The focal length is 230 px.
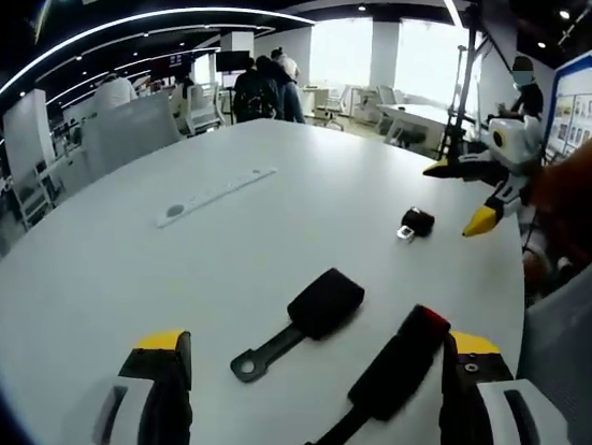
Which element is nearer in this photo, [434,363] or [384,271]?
[434,363]

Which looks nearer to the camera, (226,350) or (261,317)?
(226,350)

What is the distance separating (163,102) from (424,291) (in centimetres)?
115.2

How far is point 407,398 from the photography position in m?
0.148

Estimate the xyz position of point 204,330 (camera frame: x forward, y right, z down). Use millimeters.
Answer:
(220, -104, 119)

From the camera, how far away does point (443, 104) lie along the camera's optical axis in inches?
120.12

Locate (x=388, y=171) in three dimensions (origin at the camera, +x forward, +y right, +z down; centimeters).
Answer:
(53.7, 23.4, -13.1)

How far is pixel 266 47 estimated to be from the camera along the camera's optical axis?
15.835ft

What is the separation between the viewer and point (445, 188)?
0.472 metres

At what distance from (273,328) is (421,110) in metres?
2.632

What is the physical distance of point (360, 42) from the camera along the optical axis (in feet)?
11.240

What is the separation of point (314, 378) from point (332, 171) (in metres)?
0.448

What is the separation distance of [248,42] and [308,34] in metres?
1.403

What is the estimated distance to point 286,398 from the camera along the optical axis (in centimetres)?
16.3

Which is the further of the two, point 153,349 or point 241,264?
point 241,264

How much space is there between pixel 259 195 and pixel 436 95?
4.301m

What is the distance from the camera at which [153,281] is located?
272 mm

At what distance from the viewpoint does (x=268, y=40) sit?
15.353 feet

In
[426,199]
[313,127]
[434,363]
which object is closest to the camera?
[434,363]

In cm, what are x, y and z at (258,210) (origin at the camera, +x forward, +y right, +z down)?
(40.2, -6.7, -2.2)

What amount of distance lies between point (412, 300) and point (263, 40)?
22.694ft

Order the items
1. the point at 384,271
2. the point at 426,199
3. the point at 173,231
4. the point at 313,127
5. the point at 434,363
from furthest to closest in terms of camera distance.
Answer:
the point at 313,127, the point at 426,199, the point at 173,231, the point at 384,271, the point at 434,363

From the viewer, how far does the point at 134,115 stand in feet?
2.398
